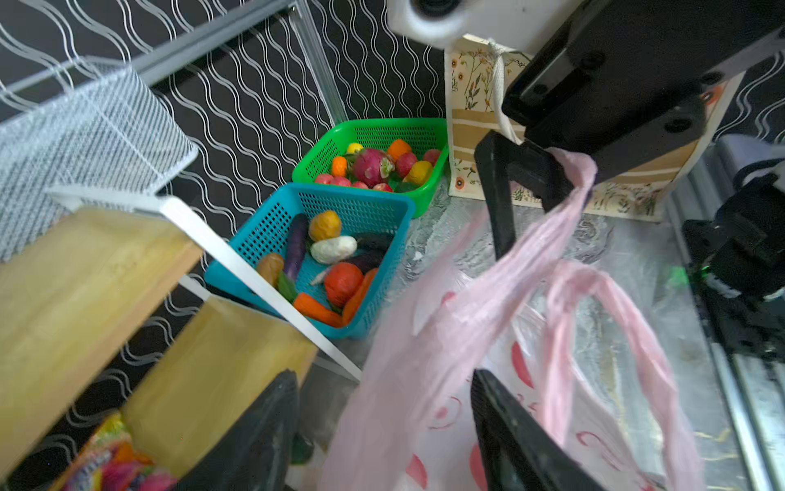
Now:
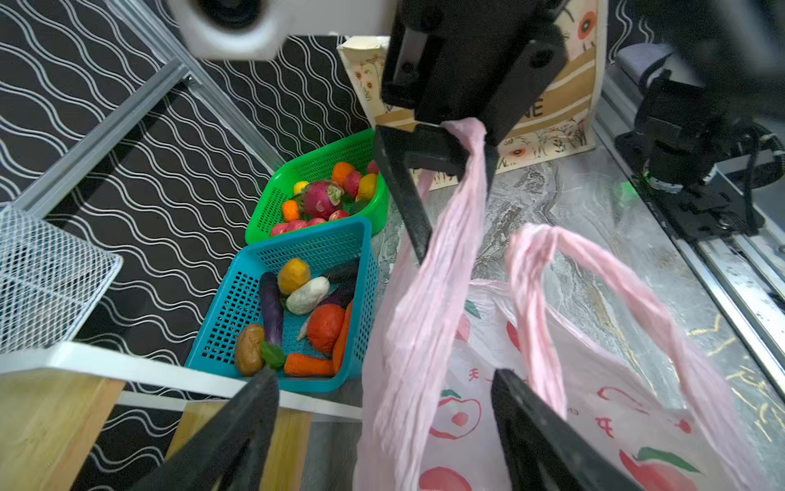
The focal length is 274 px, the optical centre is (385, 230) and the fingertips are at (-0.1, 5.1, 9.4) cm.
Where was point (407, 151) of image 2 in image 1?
[512, 162]
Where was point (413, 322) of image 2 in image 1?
[475, 301]
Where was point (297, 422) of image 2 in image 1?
[304, 349]
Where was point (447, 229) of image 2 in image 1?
[536, 239]
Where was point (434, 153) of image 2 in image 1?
[535, 172]
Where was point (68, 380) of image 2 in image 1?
[160, 230]
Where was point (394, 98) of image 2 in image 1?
[513, 112]
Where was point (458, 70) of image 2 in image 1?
[587, 108]
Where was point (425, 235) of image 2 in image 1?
[506, 237]
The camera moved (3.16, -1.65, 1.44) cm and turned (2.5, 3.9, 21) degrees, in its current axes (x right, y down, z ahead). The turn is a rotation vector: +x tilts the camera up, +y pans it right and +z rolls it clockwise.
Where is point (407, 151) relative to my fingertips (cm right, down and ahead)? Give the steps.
Same point in image 1: (512, 162)
Lens distortion: small
Without the rotation = (512, 162) rotated by (-2.5, -3.9, -21) degrees = (460, 140)
Shift in x = 460 - 407 = 53 px
Pixels from centre = 460 - 385 = 75 px
Depth = (focal length × move right - pixels from centre × move ahead) / shift = (274 × 3.16 - 75 × 1.44) / 53 = (865.84 - 108) / 53 = 757.84 / 53 = 14.3 cm
Right of the camera ≈ 1.1 cm
Down from the camera ≈ -3.8 cm
From the fingertips = (right, down, depth) - fingertips = (1.1, -3.8, 14.3) - (-0.1, 5.1, 9.4) = (1.2, -8.9, 4.9) cm
Between the fingers? no
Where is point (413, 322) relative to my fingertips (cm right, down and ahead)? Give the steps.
Same point in image 1: (475, 301)
Lens distortion: small
Without the rotation = (475, 301) rotated by (-2.5, -3.9, -21) degrees = (477, 279)
Shift in x = 477 - 413 = 64 px
Pixels from centre = 477 - 385 = 92 px
Depth = (focal length × move right - pixels from centre × move ahead) / shift = (274 × 3.16 - 92 × 1.44) / 64 = (865.84 - 132.48) / 64 = 733.36 / 64 = 11.5 cm
Right of the camera ≈ 1.2 cm
Down from the camera ≈ 3.6 cm
From the fingertips = (right, down, depth) - fingertips = (1.2, 3.6, 11.5) - (-0.1, 5.1, 9.4) = (1.3, -1.5, 2.1) cm
Between the fingers? no
